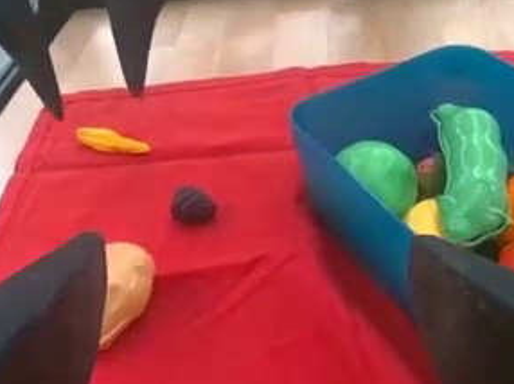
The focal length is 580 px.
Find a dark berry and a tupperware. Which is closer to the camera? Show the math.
Dark berry: at (193, 205), depth: about 35.3 cm
Tupperware: at (378, 223), depth: about 26.3 cm
Compare the depths: 26.3 < 35.3
Closer: tupperware
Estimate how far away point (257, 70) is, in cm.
49.5
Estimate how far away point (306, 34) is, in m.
0.534
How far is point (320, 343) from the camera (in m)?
0.278
